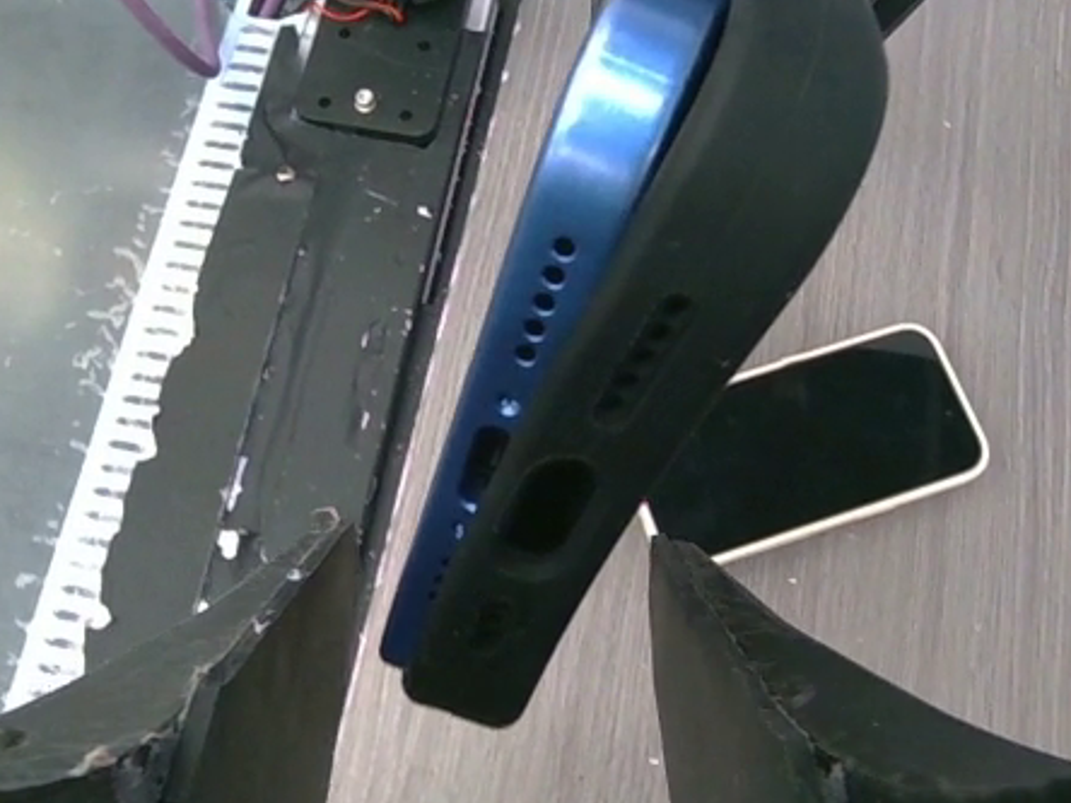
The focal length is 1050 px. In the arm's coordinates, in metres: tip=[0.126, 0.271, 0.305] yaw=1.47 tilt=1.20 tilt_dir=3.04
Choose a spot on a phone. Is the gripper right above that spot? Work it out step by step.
Phone: at (835, 435)
Spot straight below the gripper: (498, 557)
Offset right in the image ≈ 0.140 m
Offset up in the image ≈ 0.112 m
Image right, in the arm's axes = (cos(yaw), sin(yaw)) = (cos(1.47), sin(1.47)) = (0.101, 0.995)
Image up, in the arm's axes = (-sin(yaw), cos(yaw)) = (-0.995, 0.101)
Move = offset right × image right + offset up × image up = 0.140 × (0.101, 0.995) + 0.112 × (-0.995, 0.101) = (-0.097, 0.151) m
Target = tip + move = (0.126, 0.271) + (-0.097, 0.151) = (0.029, 0.422) m
Distance to move = √((-0.097)² + 0.151²) = 0.179 m
Lined up (within 0.02 m)? 0.179 ≥ 0.02, so no
